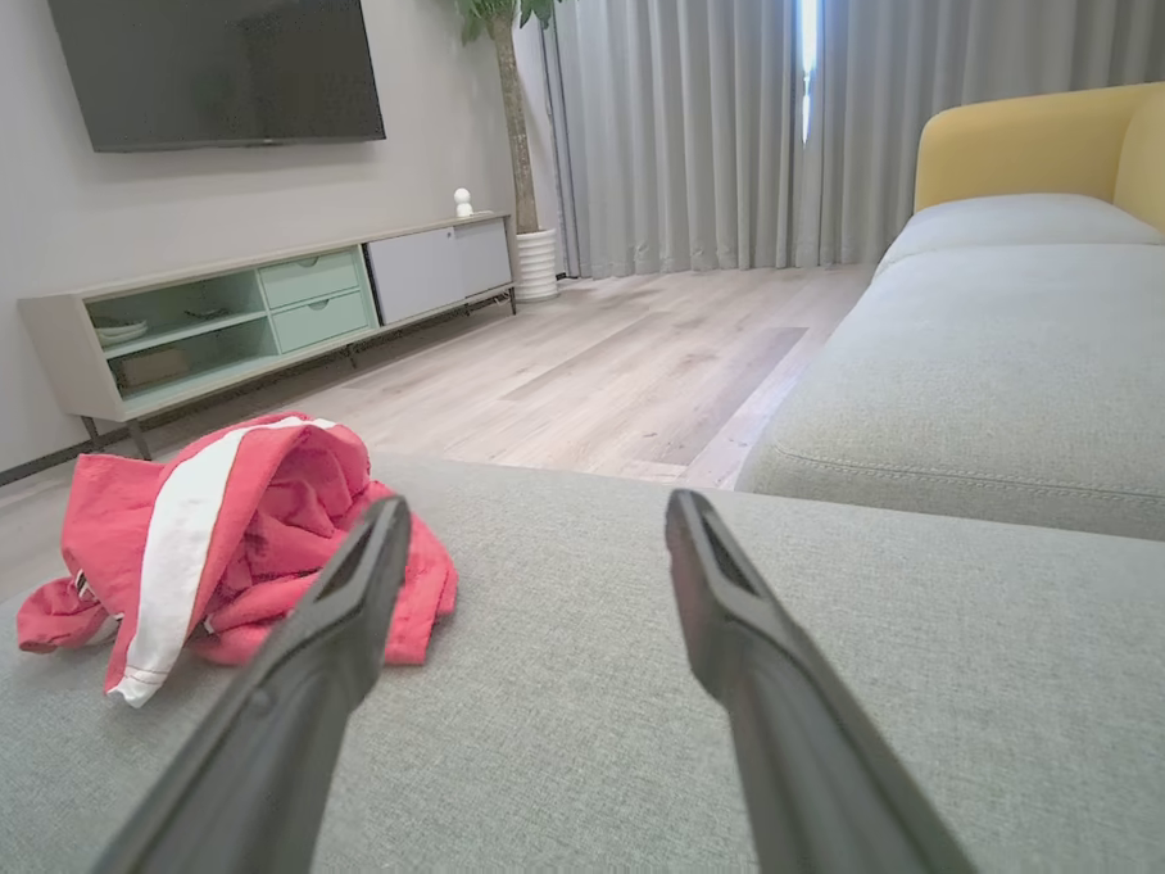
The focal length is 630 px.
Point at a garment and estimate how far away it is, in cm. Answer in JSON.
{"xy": [200, 535], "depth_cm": 33.0}
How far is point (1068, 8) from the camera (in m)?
2.415
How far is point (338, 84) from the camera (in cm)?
246.7
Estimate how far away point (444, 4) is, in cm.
298.6
